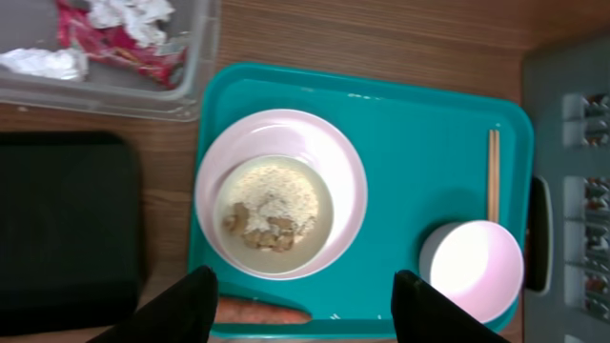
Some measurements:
Measured from the camera, pixel (257,234) is 12.7 inches away.
Pixel (346,210) sits 14.3 inches from the camera.
The range from the camera to pixel (415,151) is 15.2 inches.
